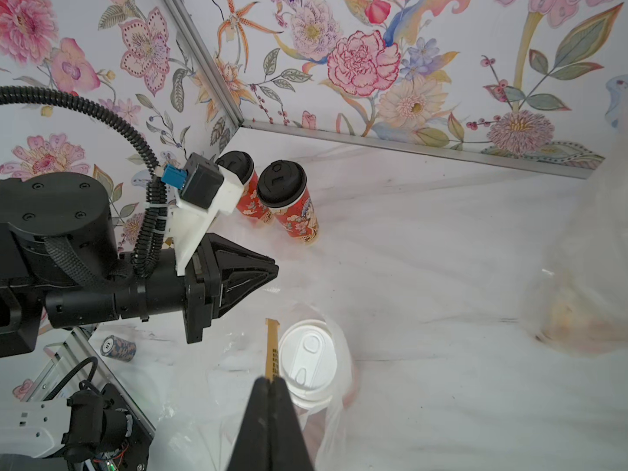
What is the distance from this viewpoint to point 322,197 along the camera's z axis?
671mm

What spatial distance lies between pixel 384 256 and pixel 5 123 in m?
0.762

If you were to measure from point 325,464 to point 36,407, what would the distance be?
0.426 meters

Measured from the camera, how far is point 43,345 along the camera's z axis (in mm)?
624

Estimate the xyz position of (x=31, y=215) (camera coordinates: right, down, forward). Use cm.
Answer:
(-16.7, -1.1, 14.7)

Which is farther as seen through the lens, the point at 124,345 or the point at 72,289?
the point at 124,345

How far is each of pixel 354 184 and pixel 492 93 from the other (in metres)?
0.275

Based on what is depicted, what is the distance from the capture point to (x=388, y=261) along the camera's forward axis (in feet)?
1.840

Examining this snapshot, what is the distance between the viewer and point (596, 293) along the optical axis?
1.045 ft

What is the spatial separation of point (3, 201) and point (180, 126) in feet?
2.405

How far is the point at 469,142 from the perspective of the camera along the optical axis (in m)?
0.650

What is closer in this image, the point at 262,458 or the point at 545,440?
the point at 262,458

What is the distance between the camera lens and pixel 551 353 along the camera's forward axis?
44.5cm

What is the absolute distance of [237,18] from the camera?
64.7 cm

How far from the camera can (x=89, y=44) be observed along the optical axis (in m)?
0.552

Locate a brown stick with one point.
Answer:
(273, 342)

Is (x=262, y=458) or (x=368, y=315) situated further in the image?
(x=368, y=315)

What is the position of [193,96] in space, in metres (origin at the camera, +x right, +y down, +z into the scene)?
(-0.355, -0.381, 0.800)
